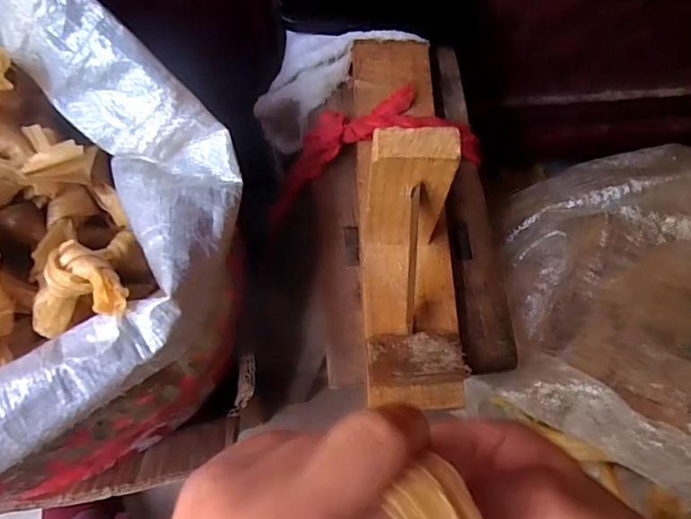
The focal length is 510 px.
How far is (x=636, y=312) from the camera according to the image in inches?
14.96

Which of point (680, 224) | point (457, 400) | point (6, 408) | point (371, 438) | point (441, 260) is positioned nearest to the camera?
point (371, 438)

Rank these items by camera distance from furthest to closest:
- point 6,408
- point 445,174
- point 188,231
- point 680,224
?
point 680,224 > point 445,174 > point 188,231 > point 6,408

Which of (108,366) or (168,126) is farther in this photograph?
(168,126)

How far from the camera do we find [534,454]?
212mm

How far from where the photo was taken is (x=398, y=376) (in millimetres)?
303

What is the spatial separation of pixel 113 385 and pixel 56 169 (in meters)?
0.126

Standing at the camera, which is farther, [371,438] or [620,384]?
[620,384]

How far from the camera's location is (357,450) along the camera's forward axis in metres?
0.149

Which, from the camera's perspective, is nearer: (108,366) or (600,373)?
(108,366)

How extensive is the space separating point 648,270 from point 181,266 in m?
0.351

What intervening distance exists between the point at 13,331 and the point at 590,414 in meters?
0.317

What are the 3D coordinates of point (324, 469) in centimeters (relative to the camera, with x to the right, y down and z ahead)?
(-0.6, 5.9, 14.5)

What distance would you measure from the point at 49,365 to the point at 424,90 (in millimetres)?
306

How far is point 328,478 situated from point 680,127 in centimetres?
85.6

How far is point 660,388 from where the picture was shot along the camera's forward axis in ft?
1.059

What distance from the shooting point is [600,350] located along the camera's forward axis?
0.363 meters

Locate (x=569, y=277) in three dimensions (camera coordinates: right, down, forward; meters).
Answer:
(0.179, 0.015, 0.411)

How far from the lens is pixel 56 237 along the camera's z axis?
26.5cm

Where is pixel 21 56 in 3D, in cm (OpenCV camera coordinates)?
(-16.7, -10.5, 26.5)

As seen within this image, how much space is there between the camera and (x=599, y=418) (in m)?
0.302

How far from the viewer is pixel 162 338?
212mm

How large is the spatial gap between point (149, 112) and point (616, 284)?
1.164 ft
